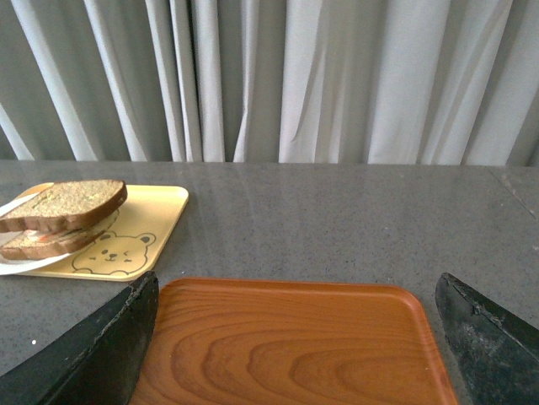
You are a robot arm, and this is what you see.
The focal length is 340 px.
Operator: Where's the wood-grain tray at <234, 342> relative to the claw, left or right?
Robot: Pretty sure it's left.
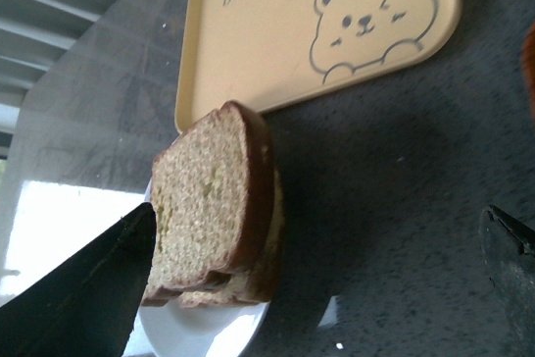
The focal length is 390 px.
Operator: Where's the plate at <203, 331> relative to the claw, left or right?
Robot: Pretty sure it's left.
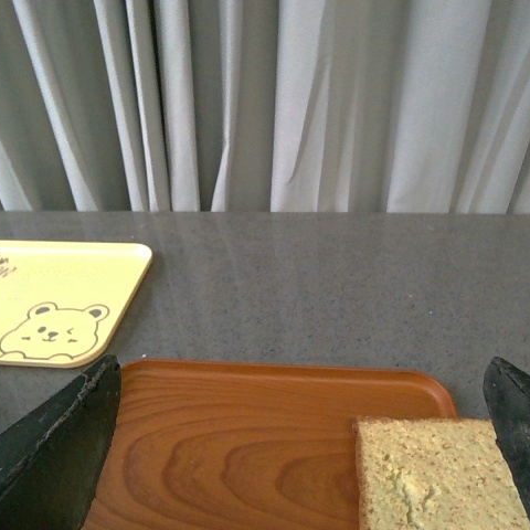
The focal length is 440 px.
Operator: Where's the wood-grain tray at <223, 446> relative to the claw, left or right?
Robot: Pretty sure it's left.
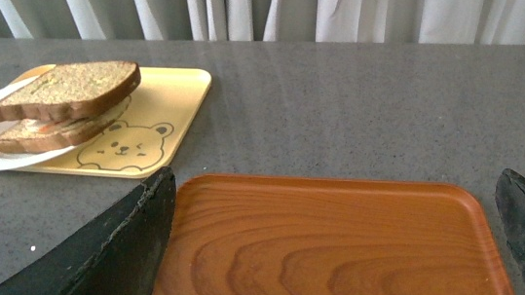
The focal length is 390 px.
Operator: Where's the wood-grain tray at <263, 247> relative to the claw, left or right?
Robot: Pretty sure it's left.
